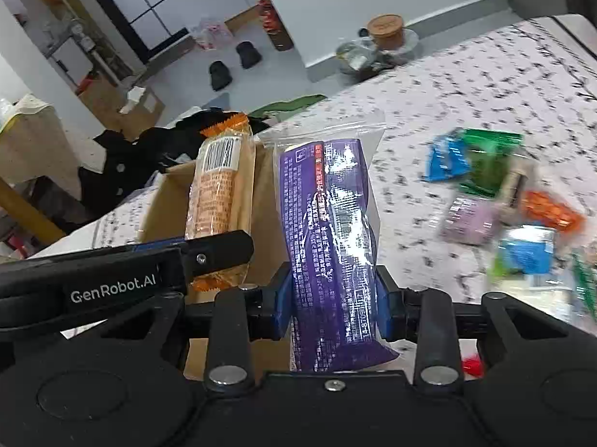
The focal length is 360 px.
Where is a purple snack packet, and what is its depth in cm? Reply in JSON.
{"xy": [323, 177], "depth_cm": 14.1}
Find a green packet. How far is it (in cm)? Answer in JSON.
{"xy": [489, 148], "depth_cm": 27.9}
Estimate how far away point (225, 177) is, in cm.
19.0
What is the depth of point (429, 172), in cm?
33.1
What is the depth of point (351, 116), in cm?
44.1
